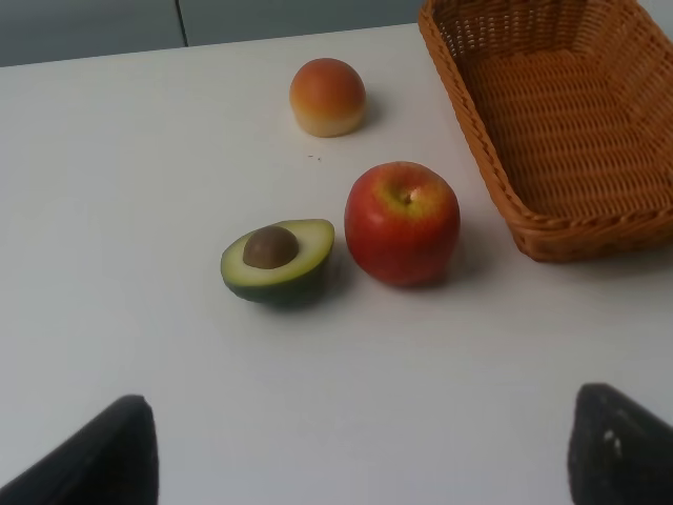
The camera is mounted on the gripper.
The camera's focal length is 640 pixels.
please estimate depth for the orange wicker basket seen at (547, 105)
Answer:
That's 57.5 centimetres.
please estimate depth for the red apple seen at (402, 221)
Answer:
That's 42.1 centimetres.
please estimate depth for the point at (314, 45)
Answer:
That's 65.9 centimetres.
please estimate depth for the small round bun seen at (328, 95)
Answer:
That's 54.3 centimetres.
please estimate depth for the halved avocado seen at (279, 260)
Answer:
That's 43.6 centimetres.
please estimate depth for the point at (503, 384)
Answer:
That's 41.5 centimetres.
